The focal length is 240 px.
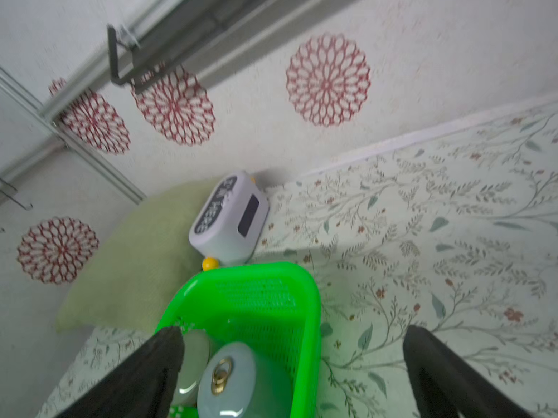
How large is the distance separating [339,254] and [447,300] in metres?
0.165

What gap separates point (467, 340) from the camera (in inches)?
9.93

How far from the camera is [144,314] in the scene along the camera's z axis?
465 mm

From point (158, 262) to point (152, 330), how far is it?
11.8 cm

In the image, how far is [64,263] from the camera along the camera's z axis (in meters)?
0.699

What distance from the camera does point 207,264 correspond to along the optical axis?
18.98 inches

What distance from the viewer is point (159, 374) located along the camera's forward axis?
8.2 centimetres

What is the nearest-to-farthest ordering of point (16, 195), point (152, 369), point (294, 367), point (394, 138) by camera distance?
point (152, 369)
point (294, 367)
point (394, 138)
point (16, 195)

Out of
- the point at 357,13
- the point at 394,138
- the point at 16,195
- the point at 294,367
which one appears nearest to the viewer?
the point at 294,367

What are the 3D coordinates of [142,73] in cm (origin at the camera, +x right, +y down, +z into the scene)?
(-24.5, -23.0, 44.6)

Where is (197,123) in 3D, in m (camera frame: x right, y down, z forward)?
(-0.210, -0.207, 0.634)

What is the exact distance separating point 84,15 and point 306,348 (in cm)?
71.1

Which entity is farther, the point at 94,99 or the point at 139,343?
the point at 94,99

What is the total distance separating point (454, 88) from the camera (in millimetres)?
433

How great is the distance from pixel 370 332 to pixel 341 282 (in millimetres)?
82

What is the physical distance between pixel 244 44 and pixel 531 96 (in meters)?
0.545

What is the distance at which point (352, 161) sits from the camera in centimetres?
55.2

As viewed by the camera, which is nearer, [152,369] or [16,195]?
[152,369]

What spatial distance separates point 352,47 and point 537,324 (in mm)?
457

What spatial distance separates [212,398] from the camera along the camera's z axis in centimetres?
26.2

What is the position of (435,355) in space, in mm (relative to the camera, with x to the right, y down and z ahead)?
(52, 45, 77)

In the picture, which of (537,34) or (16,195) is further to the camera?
(16,195)

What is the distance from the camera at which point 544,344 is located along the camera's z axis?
219mm
